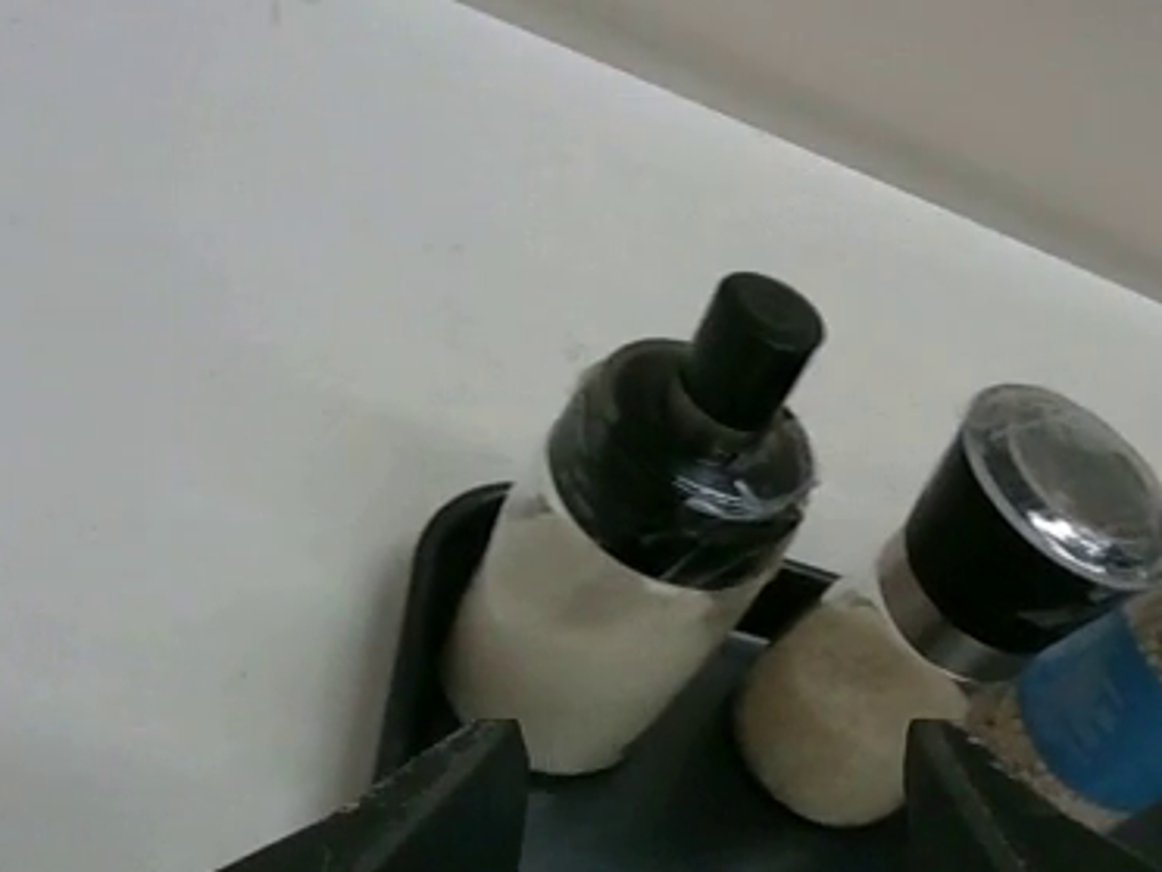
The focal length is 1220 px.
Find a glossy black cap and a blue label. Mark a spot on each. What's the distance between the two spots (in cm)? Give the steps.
Glossy black cap: pixel (760, 329), depth ~ 24.3 cm
Blue label: pixel (1122, 742), depth ~ 34.4 cm
Offset in the image plane ~ 13.9 cm
Depth offset = 34.4 - 24.3 = 10.1 cm
Total distance = sqrt(offset in the image plane**2 + depth offset**2) = sqrt(13.9**2 + 10.1**2) = 17.2 cm
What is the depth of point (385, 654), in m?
0.329
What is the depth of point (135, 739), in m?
0.285
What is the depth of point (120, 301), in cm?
35.7
